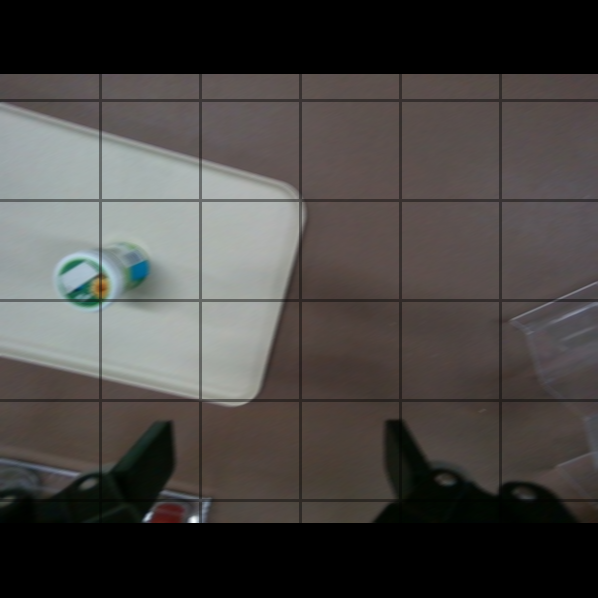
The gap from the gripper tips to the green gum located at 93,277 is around 9.7 inches.
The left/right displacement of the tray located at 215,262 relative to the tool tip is 3.5 inches to the left.
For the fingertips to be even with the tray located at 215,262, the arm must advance 10.1 inches.
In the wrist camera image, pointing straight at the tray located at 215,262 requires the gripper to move up.
